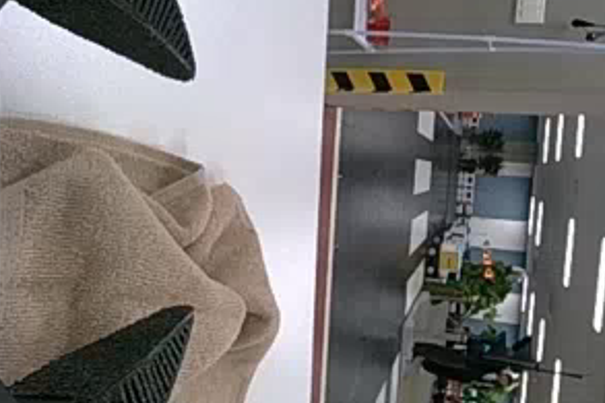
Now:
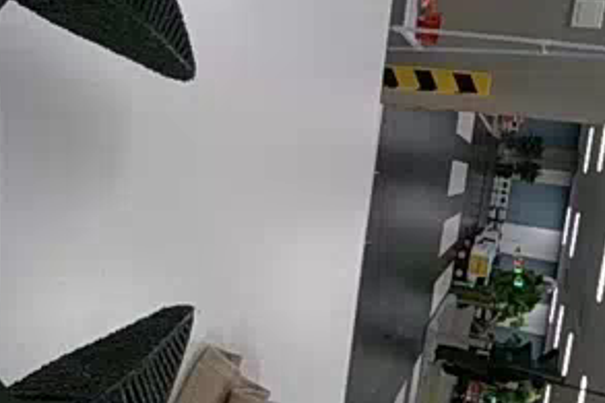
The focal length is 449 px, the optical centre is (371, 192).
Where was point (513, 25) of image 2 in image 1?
[460, 24]
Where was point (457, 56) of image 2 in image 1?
[408, 57]
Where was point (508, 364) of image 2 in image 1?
[485, 355]
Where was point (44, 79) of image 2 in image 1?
out of view
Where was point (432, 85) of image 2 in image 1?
[387, 86]
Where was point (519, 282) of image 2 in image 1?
[489, 274]
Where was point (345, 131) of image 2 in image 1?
[288, 134]
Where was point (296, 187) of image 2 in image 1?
[239, 191]
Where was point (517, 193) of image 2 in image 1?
[482, 187]
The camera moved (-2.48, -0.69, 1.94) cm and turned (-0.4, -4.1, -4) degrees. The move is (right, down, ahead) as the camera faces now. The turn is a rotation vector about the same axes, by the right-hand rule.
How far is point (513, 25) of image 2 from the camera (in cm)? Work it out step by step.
In image 1: (460, 24)
Lens distortion: small
Corrected for the turn = (460, 24) rotated by (0.4, 4.1, 4) degrees = (506, 25)
Disparity in x = 506 - 513 = -7 px, too small to triangulate
Estimated depth: about 201.3 cm
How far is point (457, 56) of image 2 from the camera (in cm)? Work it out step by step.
In image 1: (408, 57)
Lens distortion: small
Corrected for the turn = (408, 57) rotated by (0.4, 4.1, 4) degrees = (450, 56)
Disparity in x = 450 - 457 = -7 px, too small to triangulate
Estimated depth: about 207.3 cm
